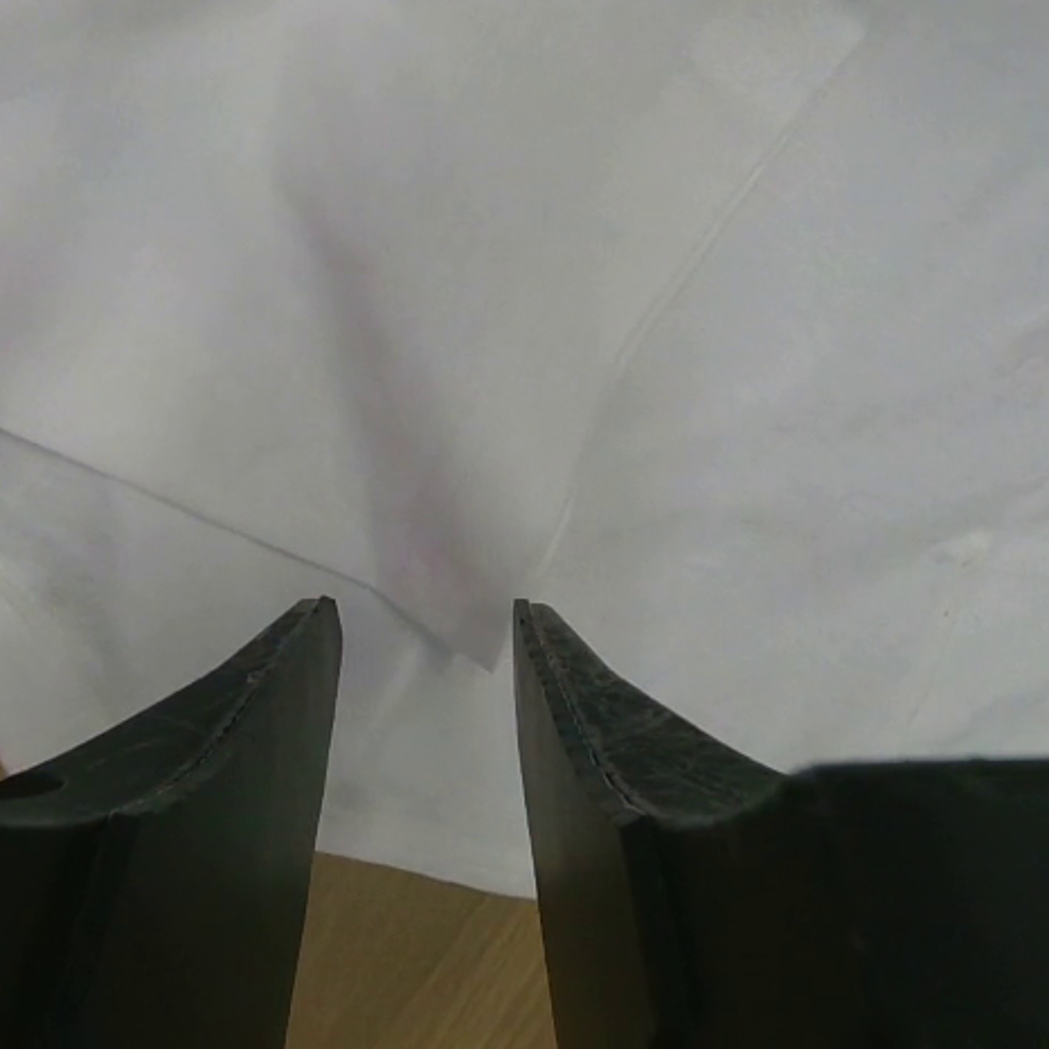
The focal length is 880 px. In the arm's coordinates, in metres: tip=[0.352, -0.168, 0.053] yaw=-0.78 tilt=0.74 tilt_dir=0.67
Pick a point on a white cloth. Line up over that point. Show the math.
White cloth: at (194, 300)
Where the gripper would land: (413, 573)
Error right in the picture ≈ -0.041 m
Error up in the picture ≈ 0.055 m
Picture right, in the arm's axes = (cos(yaw), sin(yaw)) = (cos(-0.78), sin(-0.78)) = (0.711, -0.703)
Picture up, in the arm's axes = (-sin(yaw), cos(yaw)) = (0.703, 0.711)
Move = error right × picture right + error up × picture up = -0.041 × (0.711, -0.703) + 0.055 × (0.703, 0.711) = (0.010, 0.068) m
Goal = tip + move = (0.352, -0.168) + (0.010, 0.068) = (0.362, -0.100) m
Length of the move = √(0.010² + 0.068²) = 0.069 m
Lined up already (within 0.02 m)? 0.069 ≥ 0.02, so no
